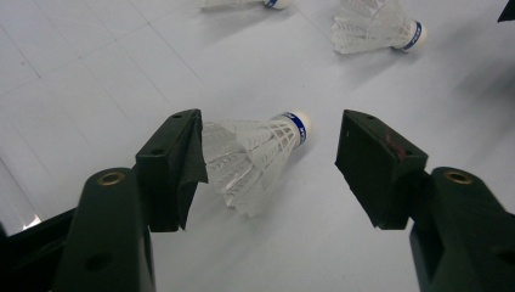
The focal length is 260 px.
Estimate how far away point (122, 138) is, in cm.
18.2
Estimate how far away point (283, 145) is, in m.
0.16
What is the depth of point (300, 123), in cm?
17.6
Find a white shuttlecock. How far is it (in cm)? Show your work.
Location: (374, 26)
Opposite edges: (333, 26), (424, 26)
Size in pixels = 424 - 333 = 91 px
Real size ≈ 7.6 cm
Distance = focal length · real size / size in pixels = 260 · 7.6 / 91 = 21.7 cm
